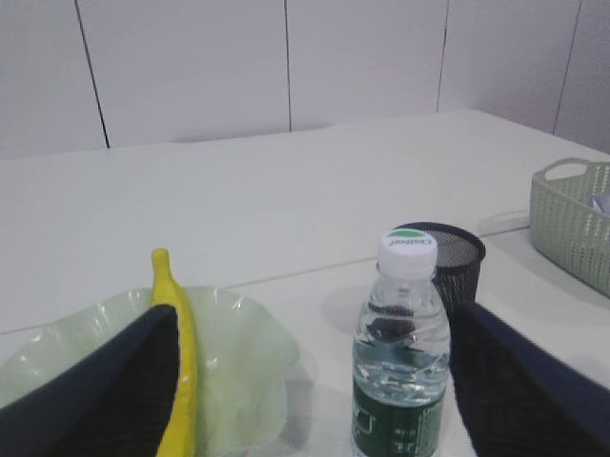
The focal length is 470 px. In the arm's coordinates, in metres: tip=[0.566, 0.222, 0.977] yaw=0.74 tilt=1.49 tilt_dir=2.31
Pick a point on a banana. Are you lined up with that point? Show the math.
Banana: pixel (188, 368)
Where the gripper would land, going straight down: below the picture
Error right in the picture ≈ -0.092 m
Error up in the picture ≈ 0.182 m
Picture right, in the arm's axes = (cos(yaw), sin(yaw)) = (cos(0.74), sin(0.74)) = (0.738, 0.674)
Picture up, in the arm's axes = (-sin(yaw), cos(yaw)) = (-0.674, 0.738)
Move = error right × picture right + error up × picture up = -0.092 × (0.738, 0.674) + 0.182 × (-0.674, 0.738) = (-0.191, 0.072) m
Target = tip + move = (0.566, 0.222) + (-0.191, 0.072) = (0.375, 0.294) m
Length of the move = √((-0.191)² + 0.072²) = 0.204 m
Lined up (within 0.02 m)? 0.204 ≥ 0.02, so no
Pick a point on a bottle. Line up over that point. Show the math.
Bottle: pixel (405, 353)
Where the gripper would land, going straight down: below the picture
Error right in the picture ≈ 0.054 m
Error up in the picture ≈ 0.111 m
Picture right, in the arm's axes = (cos(yaw), sin(yaw)) = (cos(0.74), sin(0.74)) = (0.738, 0.674)
Picture up, in the arm's axes = (-sin(yaw), cos(yaw)) = (-0.674, 0.738)
Move = error right × picture right + error up × picture up = 0.054 × (0.738, 0.674) + 0.111 × (-0.674, 0.738) = (-0.035, 0.118) m
Target = tip + move = (0.566, 0.222) + (-0.035, 0.118) = (0.531, 0.340) m
Length of the move = √((-0.035)² + 0.118²) = 0.123 m
Lined up before moving (within 0.02 m)? 0.123 ≥ 0.02, so no
